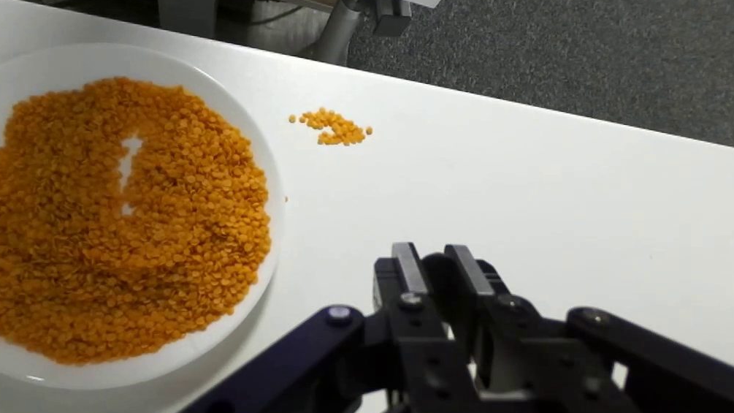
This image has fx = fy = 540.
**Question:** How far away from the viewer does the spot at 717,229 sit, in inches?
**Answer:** about 17.0 in

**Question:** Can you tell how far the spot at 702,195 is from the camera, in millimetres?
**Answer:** about 437 mm

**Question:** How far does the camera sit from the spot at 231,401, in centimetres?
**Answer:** about 8.9 cm

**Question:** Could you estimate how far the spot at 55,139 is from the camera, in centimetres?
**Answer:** about 26.9 cm

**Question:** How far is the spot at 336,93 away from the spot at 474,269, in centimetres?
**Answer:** about 22.8 cm

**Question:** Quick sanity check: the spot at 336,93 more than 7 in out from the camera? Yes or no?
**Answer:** yes

